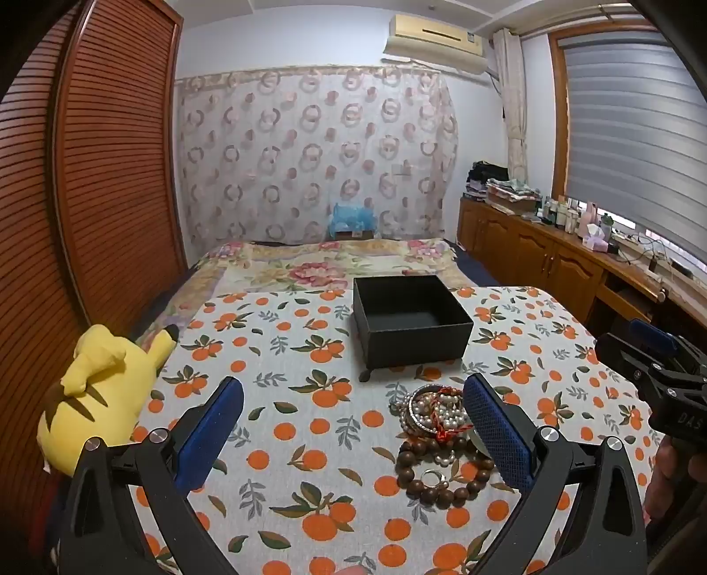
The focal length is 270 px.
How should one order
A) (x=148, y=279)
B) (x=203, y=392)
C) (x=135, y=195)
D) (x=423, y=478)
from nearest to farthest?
(x=423, y=478), (x=203, y=392), (x=135, y=195), (x=148, y=279)

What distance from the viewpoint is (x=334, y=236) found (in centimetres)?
203.2

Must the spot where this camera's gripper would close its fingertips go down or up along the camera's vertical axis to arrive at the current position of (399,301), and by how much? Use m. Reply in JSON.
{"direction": "up", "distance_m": 0.033}

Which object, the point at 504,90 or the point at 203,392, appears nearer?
the point at 203,392

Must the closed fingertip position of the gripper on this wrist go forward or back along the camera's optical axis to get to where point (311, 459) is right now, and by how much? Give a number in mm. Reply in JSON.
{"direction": "forward", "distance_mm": 81}

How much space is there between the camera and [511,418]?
0.07 metres

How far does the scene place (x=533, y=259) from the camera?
1418 mm

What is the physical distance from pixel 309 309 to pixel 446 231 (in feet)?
7.31

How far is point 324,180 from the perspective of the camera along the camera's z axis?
200.2 centimetres

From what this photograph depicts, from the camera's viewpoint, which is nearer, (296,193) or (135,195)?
(135,195)

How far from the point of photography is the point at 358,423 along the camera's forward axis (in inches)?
9.78

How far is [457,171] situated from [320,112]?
1262 mm

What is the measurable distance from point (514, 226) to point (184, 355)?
1922 mm

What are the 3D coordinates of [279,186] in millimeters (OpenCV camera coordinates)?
(-581, -899, 1961)

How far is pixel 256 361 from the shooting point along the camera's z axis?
319 mm

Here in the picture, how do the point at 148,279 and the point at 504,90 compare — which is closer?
the point at 148,279

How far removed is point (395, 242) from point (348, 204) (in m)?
0.78

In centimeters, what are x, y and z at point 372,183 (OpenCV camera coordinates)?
(15.9, -95.3, 207.1)

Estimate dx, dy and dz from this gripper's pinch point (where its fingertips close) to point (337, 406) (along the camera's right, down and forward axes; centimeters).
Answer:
(-1.6, 7.4, 13.5)

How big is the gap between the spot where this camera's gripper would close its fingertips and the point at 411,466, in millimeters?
139

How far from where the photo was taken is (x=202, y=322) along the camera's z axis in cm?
38.1

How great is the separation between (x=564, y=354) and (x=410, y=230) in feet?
6.71

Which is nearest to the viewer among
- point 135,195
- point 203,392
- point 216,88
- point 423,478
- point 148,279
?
point 423,478

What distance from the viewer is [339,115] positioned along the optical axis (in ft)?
5.76

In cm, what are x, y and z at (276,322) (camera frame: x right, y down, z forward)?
(-11.3, 3.2, 39.2)

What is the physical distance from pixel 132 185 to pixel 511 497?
1.27m

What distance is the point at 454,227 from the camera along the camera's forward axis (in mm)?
2321
